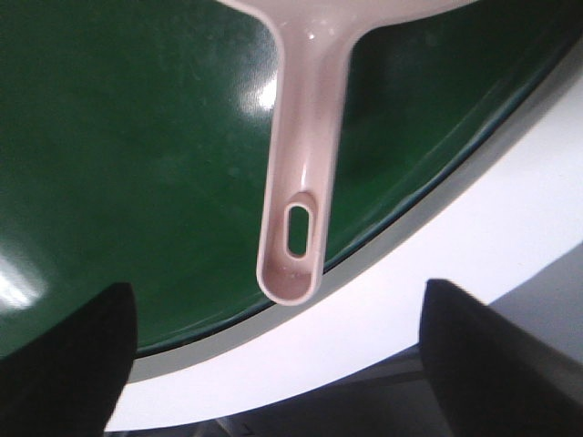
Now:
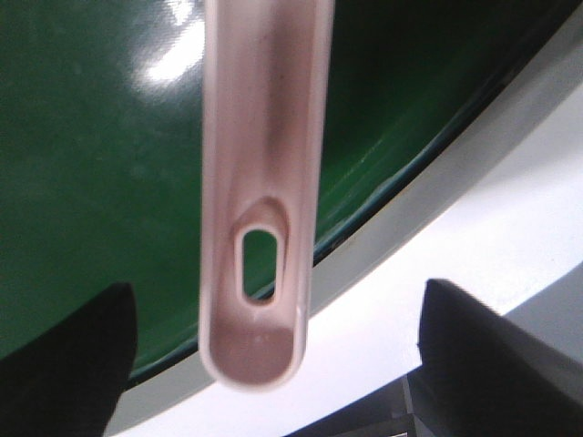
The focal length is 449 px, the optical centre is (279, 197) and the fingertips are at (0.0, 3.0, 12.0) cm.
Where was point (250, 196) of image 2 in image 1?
[296, 187]
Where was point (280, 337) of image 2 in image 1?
[305, 276]
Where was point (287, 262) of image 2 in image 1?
[315, 230]
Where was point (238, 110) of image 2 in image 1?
[292, 136]
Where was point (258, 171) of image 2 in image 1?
[301, 173]
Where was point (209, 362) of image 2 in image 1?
[260, 281]
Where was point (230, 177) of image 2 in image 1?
[285, 175]
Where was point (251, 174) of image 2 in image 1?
[297, 175]
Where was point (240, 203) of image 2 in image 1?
[289, 191]
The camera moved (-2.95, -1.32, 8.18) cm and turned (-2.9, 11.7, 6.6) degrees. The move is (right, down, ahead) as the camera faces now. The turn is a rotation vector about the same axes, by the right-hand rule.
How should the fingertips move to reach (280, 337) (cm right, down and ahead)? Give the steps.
In image 1: (305, 276)
Lens distortion: small
Corrected for the turn = (305, 276) rotated by (2.9, -11.7, -6.6) degrees = (221, 255)
Shift in y = 255 − 337 = -82 px
Pixels from centre = 255 − 197 = 58 px
Depth = (focal length × move down − pixels from centre × move ahead) ÷ shift = (449 × (-1.32) − 58 × 8.18) ÷ (-82) = (-592.68 − 474.44) ÷ (-82) = -1067.12 ÷ (-82) = 13.0 cm
Right of the camera = (x − centre x) × depth ÷ focal length = (280 − 279) × 13.0 ÷ 449 = 0.0 cm
Down from the camera = (y − centre y) × depth ÷ focal length = (337 − 197) × 13.0 ÷ 449 = 4.1 cm
Offset = (right, down, depth) − fingertips = (0.0, 4.1, 13.0) − (0.0, 3.0, 12.0) = (0.0, 1.1, 1.0) cm
Is that point where the fingertips would close? maybe
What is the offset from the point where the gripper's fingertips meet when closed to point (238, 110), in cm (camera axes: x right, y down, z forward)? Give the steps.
In image 1: (292, 136)
Lens distortion: small
Corrected for the turn = (292, 136) rotated by (2.9, -11.7, -6.6) degrees = (191, 116)
Shift in x = 191 − 238 = -47 px
Pixels from centre = 191 − 279 = -88 px
Depth = (focal length × move right − pixels from centre × move ahead) ÷ shift = (449 × (-2.95) − (-88) × 8.18) ÷ (-47) = (-1324.55 − (-719.84)) ÷ (-47) = -604.71 ÷ (-47) = 12.9 cm
Right of the camera = (x − centre x) × depth ÷ focal length = (238 − 279) × 12.9 ÷ 449 = -1.2 cm
Down from the camera = (y − centre y) × depth ÷ focal length = (110 − 197) × 12.9 ÷ 449 = -2.5 cm
Offset = (right, down, depth) − fingertips = (-1.2, -2.5, 12.9) − (0.0, 3.0, 12.0) = (-1.2, -5.5, 0.9) cm
Is that point where the fingertips would close? no
